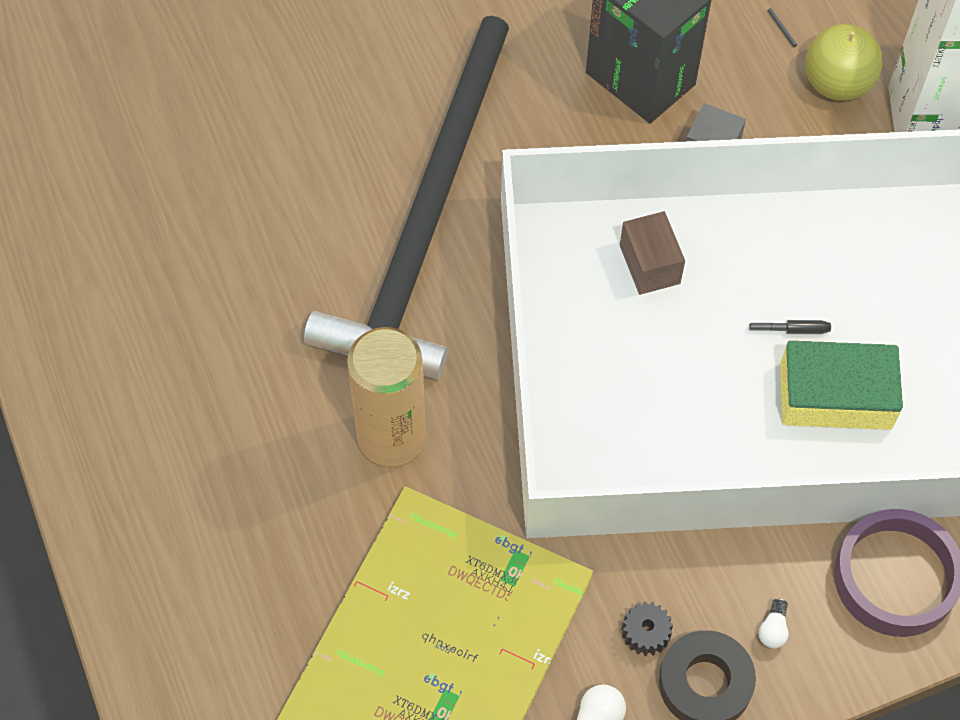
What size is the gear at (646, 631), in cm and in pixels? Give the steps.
Physical size ≈ 3.7 cm
Endpoints: (643, 652), (651, 602)
Size in pixels = √((651 - 643)² + (652 - 602)²) = 51 px
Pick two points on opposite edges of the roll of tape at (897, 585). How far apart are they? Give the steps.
Physical size ≈ 9.5 cm
Endpoints: (897, 509), (897, 636)
Size in pixels = 636 - 509 = 127 px
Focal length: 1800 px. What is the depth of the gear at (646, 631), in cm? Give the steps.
Depth = focal length · physical size / size in pixels = 1800 · 3.7 / 51 = 130.6 cm
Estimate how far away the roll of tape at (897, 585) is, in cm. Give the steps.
Depth = focal length · physical size / size in pixels = 1800 · 9.5 / 127 = 134.6 cm
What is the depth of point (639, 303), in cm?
144.0
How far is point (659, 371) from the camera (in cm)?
141.2
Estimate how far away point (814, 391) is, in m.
1.36
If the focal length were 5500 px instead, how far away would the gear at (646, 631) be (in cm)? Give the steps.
Depth = focal length · physical size / size in pixels = 5500 · 3.7 / 51 = 399.0 cm
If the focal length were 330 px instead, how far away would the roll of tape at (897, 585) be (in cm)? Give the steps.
Depth = focal length · physical size / size in pixels = 330 · 9.5 / 127 = 24.7 cm
